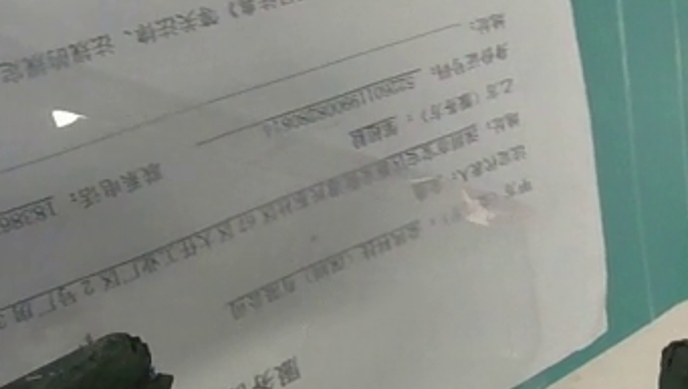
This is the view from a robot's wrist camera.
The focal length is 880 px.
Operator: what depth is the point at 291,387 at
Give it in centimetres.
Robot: 20.6 cm.
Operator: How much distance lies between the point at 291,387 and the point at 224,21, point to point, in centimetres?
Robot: 8.5 cm.
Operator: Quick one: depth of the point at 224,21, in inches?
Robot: 7.1 in.
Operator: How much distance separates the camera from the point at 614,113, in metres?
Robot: 0.236 m.
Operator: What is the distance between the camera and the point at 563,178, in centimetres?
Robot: 23.1 cm.
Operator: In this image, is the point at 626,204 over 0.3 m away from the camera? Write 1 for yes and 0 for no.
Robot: 0
